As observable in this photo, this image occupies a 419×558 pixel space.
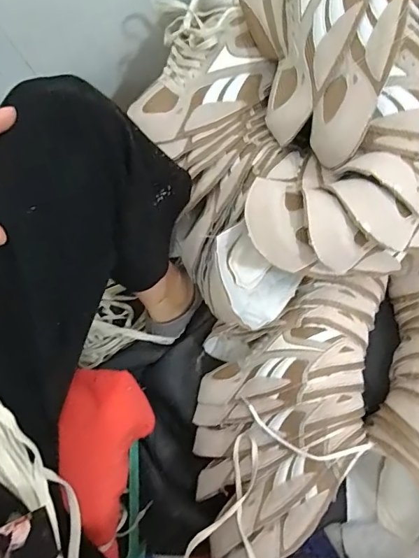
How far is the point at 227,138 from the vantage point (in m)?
0.531

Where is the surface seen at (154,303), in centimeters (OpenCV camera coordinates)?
(-7.1, 3.2, 55.3)

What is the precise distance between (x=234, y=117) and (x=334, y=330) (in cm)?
31.7

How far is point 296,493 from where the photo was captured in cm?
47.3

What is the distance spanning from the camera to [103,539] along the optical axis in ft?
1.432

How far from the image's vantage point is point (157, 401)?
2.108 feet

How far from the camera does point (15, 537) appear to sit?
0.859ft

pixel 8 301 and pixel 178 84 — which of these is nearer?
pixel 8 301

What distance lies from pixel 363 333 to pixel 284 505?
23.5 centimetres

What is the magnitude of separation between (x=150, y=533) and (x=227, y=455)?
206 millimetres

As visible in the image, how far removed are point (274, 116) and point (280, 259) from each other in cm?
18.7

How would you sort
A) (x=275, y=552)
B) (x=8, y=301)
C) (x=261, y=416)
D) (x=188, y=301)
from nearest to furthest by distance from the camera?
1. (x=8, y=301)
2. (x=275, y=552)
3. (x=261, y=416)
4. (x=188, y=301)

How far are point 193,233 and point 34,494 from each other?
0.319 m

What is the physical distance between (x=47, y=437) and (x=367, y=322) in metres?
0.411

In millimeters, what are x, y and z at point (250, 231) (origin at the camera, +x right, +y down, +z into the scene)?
(46, -52, 424)

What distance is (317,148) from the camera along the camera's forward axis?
0.445 m

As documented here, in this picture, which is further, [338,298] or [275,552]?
[338,298]

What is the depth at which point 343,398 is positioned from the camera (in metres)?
0.503

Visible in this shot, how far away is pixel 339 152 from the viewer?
417 mm

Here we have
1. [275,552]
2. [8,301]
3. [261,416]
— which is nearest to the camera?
[8,301]

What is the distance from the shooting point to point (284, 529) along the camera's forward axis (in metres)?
0.460

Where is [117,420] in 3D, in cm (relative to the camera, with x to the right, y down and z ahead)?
(-10.0, 15.6, 46.3)

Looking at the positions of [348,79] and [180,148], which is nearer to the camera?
[348,79]
